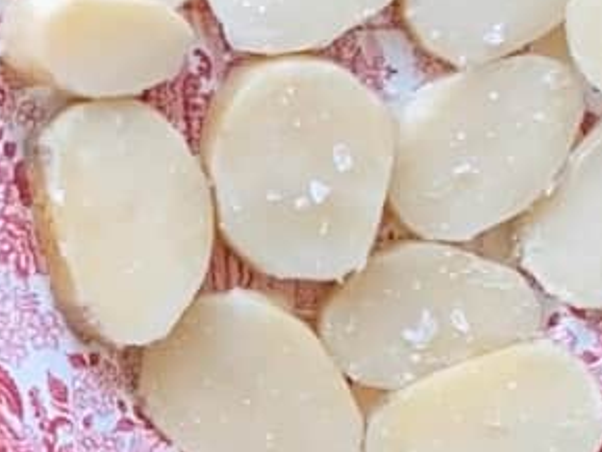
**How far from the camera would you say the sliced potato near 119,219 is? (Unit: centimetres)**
I'd estimate 85.1 centimetres.

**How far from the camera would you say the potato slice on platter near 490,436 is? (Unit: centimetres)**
I'd estimate 86.0 centimetres.

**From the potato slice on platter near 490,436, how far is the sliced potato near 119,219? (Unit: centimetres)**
Approximately 10.7 centimetres.

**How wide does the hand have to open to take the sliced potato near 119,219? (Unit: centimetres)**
roughly 4.2 centimetres

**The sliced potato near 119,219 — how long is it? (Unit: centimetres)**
Maybe 5.9 centimetres.

